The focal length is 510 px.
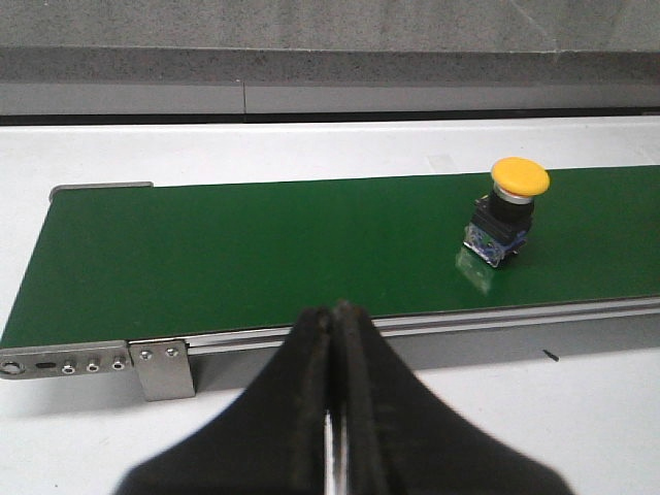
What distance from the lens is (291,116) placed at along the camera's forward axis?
2.068 feet

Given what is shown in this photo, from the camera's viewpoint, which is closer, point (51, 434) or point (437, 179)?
point (51, 434)

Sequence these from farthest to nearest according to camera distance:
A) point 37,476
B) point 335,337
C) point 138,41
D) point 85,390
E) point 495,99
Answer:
point 495,99
point 138,41
point 85,390
point 37,476
point 335,337

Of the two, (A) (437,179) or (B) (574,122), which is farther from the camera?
(B) (574,122)

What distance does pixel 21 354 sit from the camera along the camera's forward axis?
0.302 m

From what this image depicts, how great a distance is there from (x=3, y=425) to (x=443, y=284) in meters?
0.313

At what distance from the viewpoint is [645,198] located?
462 mm

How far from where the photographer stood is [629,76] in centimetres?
65.2

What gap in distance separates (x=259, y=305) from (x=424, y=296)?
4.53 inches

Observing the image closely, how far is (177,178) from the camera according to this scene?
540 mm

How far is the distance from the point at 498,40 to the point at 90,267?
0.527 m

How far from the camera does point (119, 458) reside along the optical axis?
332 millimetres

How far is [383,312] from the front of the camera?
34.5cm

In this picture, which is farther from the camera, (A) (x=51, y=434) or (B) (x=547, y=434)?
(B) (x=547, y=434)

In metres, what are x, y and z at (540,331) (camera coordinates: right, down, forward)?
(0.177, 0.088, 0.432)

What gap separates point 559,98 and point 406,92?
0.206 m

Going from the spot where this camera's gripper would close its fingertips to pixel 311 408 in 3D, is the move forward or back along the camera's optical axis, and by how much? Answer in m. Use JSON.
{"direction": "back", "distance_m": 0.046}

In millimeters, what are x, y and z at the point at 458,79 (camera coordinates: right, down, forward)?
(155, -178, 620)

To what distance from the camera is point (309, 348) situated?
0.090 meters

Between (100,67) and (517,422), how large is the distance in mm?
521

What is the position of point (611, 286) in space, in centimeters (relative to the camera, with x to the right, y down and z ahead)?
(20.6, 4.4, 37.8)

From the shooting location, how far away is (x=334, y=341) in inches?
3.79

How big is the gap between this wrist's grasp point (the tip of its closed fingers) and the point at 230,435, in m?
0.056

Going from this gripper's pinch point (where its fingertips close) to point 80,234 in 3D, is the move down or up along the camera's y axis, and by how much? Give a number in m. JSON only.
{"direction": "up", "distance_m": 0.027}

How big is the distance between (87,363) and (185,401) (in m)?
0.079

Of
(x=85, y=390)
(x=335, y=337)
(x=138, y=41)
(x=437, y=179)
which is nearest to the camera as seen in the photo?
(x=335, y=337)

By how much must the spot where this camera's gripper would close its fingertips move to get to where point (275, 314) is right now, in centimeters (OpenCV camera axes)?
(-3.6, 2.5, 22.2)
